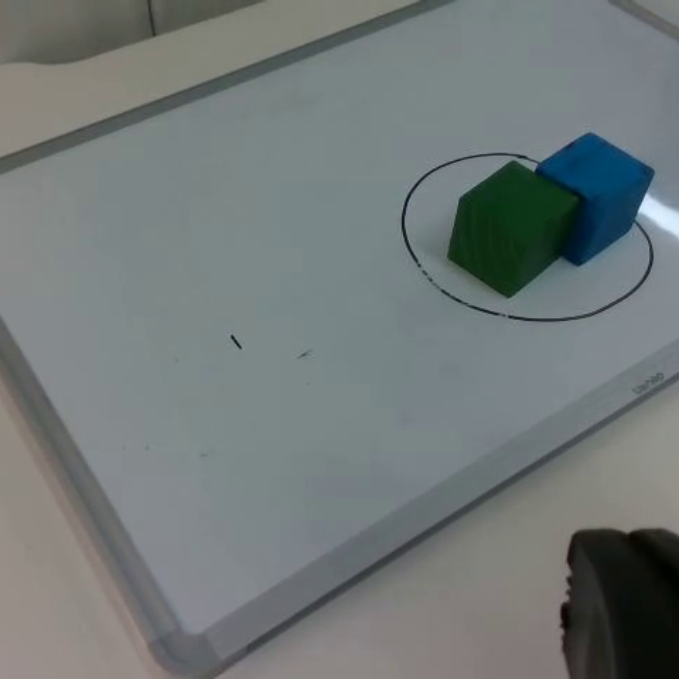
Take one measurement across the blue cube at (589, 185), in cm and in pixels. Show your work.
Real size ≈ 6.7 cm
Opposite edges: (564, 147), (623, 235)
Size in pixels = √((623 - 564)² + (235 - 147)²) = 106 px
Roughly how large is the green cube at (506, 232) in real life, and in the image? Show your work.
Real size ≈ 6.6 cm
Opposite edges: (480, 279), (538, 177)
Size in pixels = √((538 - 480)² + (279 - 177)²) = 117 px
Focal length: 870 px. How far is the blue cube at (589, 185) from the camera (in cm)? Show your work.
Depth = focal length × real size / size in pixels = 870 × 6.7 / 106 = 55.0 cm
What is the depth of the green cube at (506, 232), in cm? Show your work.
Depth = focal length × real size / size in pixels = 870 × 6.6 / 117 = 49.1 cm
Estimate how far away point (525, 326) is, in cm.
50.2
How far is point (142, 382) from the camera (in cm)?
48.1
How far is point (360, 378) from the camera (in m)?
0.479
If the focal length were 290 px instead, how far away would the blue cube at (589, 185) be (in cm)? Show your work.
Depth = focal length × real size / size in pixels = 290 × 6.7 / 106 = 18.3 cm
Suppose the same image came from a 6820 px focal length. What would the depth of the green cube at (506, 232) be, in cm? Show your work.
Depth = focal length × real size / size in pixels = 6820 × 6.6 / 117 = 384.7 cm
